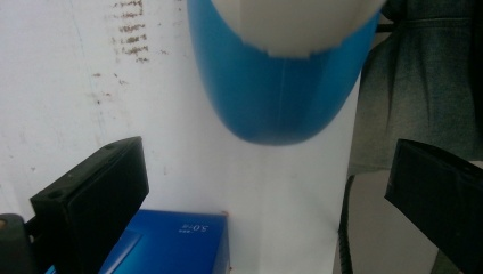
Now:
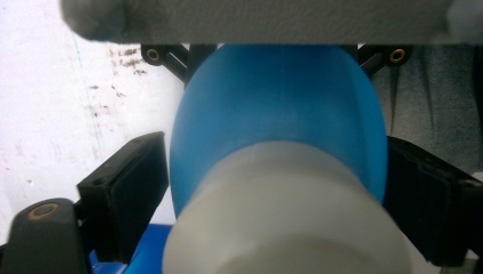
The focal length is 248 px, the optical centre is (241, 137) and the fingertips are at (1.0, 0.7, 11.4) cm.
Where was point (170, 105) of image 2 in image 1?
[172, 93]
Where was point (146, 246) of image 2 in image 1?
[147, 230]
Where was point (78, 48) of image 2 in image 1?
[80, 36]
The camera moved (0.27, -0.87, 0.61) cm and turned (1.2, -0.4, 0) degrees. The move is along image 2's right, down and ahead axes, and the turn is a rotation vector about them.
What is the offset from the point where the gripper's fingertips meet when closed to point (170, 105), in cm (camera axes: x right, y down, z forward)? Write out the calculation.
Match in image 1: (172, 93)
Lens distortion: small
Corrected for the turn = (172, 93) rotated by (-1.2, 0.4, 0) degrees = (174, 98)
Parallax in y = 98 - 105 = -7 px, too small to triangulate
Depth by eye ≈ 27.3 cm
Right of the camera = (x - centre x) · depth / focal length = (170 - 241) · 27.3 / 248 = -7.8 cm
Down from the camera = (y - centre y) · depth / focal length = (105 - 137) · 27.3 / 248 = -3.5 cm
Offset = (right, down, depth) - fingertips = (-7.8, -3.5, 27.3) - (1.0, 0.7, 11.4) = (-8.8, -4.2, 15.9) cm
Would the fingertips close on that exact spot? no
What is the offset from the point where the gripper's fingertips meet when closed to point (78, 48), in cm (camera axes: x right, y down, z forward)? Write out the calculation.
Match in image 1: (80, 36)
Lens distortion: small
Corrected for the turn = (80, 36) rotated by (-1.2, 0.4, 0) degrees = (84, 42)
Parallax in x = 84 - 78 = 6 px, too small to triangulate
Depth by eye ≈ 26.5 cm
Right of the camera ≈ -17.7 cm
Down from the camera ≈ -9.6 cm
Offset = (right, down, depth) - fingertips = (-17.7, -9.6, 26.5) - (1.0, 0.7, 11.4) = (-18.7, -10.3, 15.1) cm
Would the fingertips close on that exact spot? no
